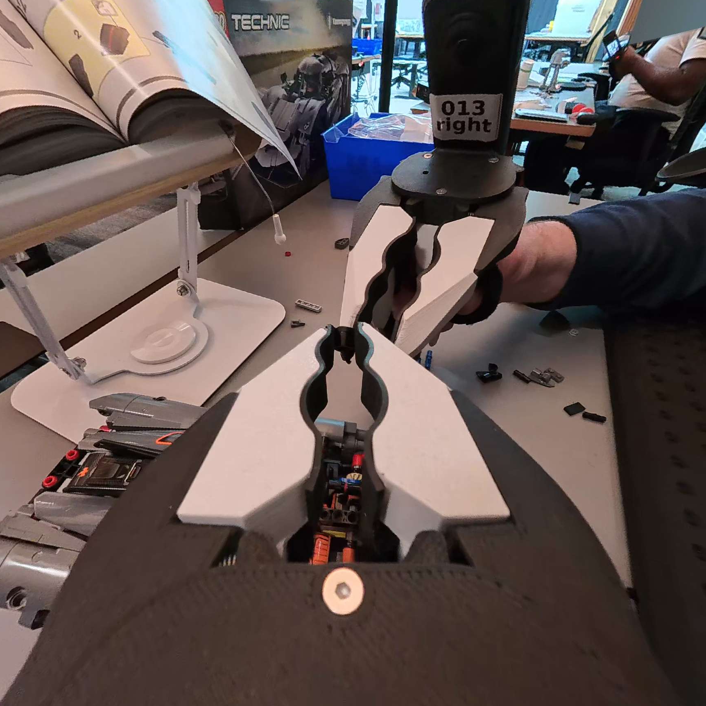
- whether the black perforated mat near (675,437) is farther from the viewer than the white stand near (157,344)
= Nope.
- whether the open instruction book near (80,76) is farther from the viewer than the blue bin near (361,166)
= Nope.
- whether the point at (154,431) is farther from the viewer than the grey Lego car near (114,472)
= Yep.
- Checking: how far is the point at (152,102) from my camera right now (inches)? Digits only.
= 8.0
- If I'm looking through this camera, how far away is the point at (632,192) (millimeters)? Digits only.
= 2125
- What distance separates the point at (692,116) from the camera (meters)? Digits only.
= 1.377
